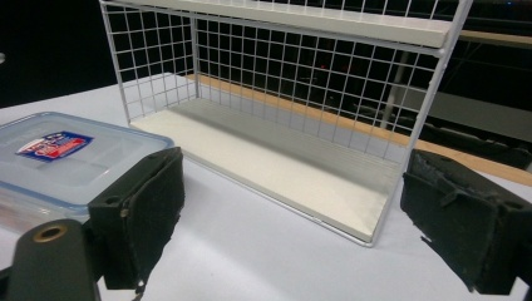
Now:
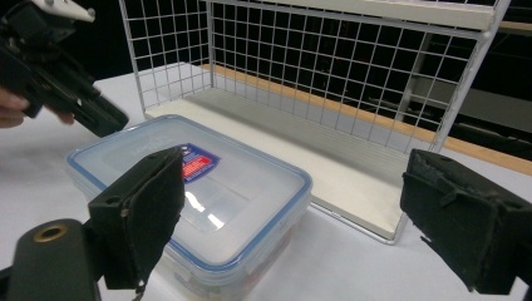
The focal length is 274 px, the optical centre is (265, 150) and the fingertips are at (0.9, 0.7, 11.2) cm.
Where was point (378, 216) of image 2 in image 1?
[357, 220]
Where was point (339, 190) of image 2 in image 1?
[319, 195]
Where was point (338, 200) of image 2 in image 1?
[318, 205]
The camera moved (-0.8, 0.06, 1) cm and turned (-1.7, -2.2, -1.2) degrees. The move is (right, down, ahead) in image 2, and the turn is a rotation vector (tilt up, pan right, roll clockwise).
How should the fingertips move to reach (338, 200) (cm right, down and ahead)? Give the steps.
In image 1: (318, 205)
Lens distortion: small
With the camera's turn undone = (318, 205) rotated by (1.7, 2.2, 1.2) degrees = (328, 198)
Parallax in x = 328 - 338 = -10 px
Pixels from centre = 328 - 265 = 63 px
Depth = (focal length * move right - pixels from centre * move ahead) / parallax = (274 * (-0.8) - 63 * 1) / (-10) = (-219.2 - 63) / (-10) = -282.2 / (-10) = 28.2 cm
Right of the camera = (x - centre x) * depth / focal length = (338 - 265) * 28.2 / 274 = 7.5 cm
Down from the camera = (y - centre y) * depth / focal length = (200 - 150) * 28.2 / 274 = 5.1 cm
From the fingertips = (right, down, depth) - fingertips = (7.5, 5.1, 28.2) - (0.9, 0.7, 11.2) = (6.6, 4.4, 17.0) cm
Would closing now pinch that exact spot? no
